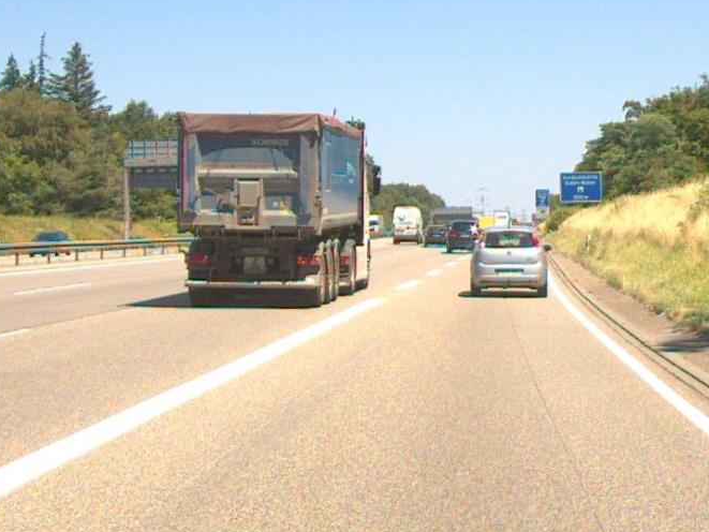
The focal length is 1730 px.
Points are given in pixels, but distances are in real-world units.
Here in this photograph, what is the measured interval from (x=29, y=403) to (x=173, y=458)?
3.64 m

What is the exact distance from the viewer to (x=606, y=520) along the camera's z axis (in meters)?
8.91

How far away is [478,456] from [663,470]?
4.23 feet

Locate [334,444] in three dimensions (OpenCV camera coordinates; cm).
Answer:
(-13, 116, 1194)

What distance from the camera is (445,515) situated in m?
9.09

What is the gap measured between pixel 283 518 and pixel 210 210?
20.9m

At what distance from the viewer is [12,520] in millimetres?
8974

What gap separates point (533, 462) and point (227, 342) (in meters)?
11.3

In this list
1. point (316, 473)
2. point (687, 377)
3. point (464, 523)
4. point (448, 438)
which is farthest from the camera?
point (687, 377)

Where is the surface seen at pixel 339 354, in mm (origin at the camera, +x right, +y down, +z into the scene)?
(-161, 984, 20273)

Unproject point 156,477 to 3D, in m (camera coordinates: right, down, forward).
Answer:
(-1.16, 1.19, 10.39)

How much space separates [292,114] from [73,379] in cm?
1309

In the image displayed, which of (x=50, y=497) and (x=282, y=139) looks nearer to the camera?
(x=50, y=497)

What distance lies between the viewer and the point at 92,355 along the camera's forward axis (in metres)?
19.7

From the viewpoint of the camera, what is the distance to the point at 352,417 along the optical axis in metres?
13.7

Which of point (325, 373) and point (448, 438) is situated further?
point (325, 373)

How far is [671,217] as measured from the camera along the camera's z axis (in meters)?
55.2

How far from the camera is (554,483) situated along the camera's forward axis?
33.3 feet

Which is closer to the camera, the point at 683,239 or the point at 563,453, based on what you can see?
the point at 563,453

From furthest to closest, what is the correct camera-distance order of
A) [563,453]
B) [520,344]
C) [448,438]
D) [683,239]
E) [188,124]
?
[683,239] > [188,124] > [520,344] > [448,438] > [563,453]

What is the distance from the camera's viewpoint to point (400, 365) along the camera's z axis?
18.7 metres

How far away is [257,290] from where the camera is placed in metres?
29.9

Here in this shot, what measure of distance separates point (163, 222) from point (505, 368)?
1231 cm
